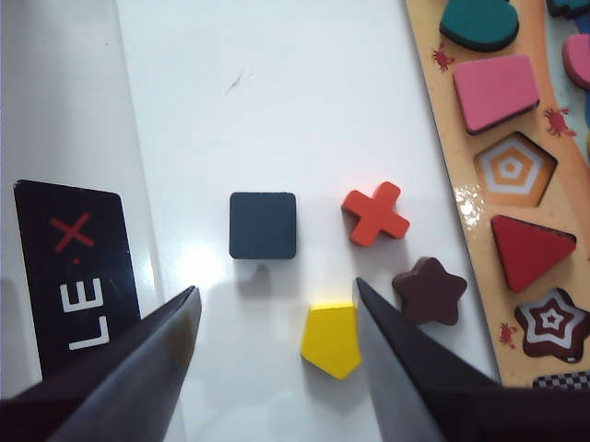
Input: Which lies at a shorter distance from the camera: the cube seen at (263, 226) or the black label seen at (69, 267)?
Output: Of the black label seen at (69, 267) and the cube seen at (263, 226), the one nearer the lens is the cube.
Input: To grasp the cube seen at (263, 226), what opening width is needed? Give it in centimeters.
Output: Measured across, the cube seen at (263, 226) comes to 3.3 centimeters.
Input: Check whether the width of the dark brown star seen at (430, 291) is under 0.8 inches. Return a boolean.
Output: False
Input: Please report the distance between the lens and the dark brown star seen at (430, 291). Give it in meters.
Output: From the viewpoint of this photo, the dark brown star seen at (430, 291) is 0.214 meters away.
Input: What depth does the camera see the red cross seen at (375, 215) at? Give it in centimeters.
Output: Seen from the camera, the red cross seen at (375, 215) lies at a depth of 21.5 centimeters.
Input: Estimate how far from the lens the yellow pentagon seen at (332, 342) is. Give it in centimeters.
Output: In this image, the depth of the yellow pentagon seen at (332, 342) is roughly 20.7 centimeters.
